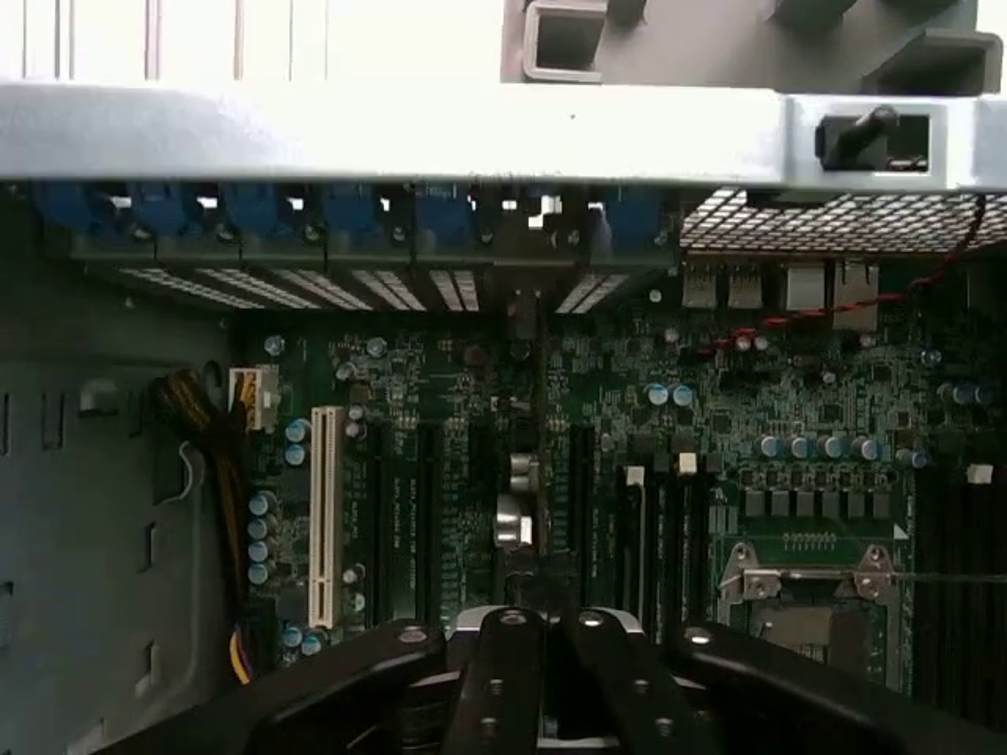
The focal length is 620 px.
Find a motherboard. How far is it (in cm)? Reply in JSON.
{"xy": [666, 460], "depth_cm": 23.6}
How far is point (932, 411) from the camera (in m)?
0.256
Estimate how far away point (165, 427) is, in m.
0.206
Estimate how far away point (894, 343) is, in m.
0.256
